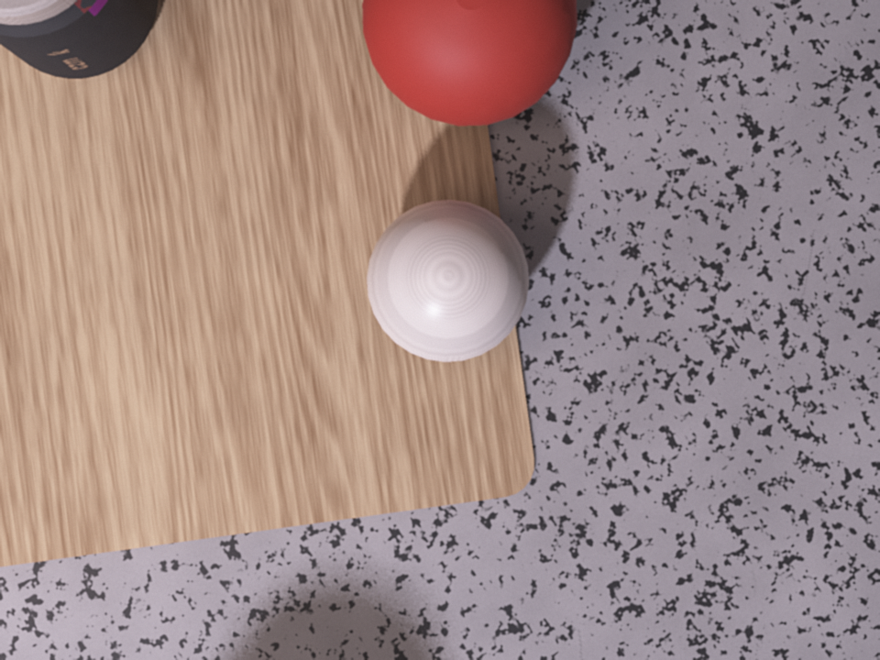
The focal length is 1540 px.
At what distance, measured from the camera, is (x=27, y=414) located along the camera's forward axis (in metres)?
0.568

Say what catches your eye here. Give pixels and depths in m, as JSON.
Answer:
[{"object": "ball", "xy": [447, 280], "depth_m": 0.512}]

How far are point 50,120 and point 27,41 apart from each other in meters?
0.073

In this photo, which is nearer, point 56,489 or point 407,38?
point 407,38

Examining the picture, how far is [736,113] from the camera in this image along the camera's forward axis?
0.572m

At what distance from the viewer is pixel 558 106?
57.2cm

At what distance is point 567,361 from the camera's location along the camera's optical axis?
0.570 m

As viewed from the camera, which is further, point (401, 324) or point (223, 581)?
point (223, 581)

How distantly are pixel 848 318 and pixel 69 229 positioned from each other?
0.290 metres

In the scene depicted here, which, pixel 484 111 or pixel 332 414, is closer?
pixel 484 111

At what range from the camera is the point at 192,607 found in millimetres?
568

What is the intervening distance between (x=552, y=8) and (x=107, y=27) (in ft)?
0.492

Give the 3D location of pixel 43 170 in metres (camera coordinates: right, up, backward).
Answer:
(-0.147, 0.059, -0.570)

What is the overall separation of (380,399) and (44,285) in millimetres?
131

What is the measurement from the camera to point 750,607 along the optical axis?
0.568m

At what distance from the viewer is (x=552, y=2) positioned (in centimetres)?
51.2

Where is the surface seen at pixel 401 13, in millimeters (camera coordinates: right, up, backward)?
(-13, 105, -508)

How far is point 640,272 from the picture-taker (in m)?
0.571
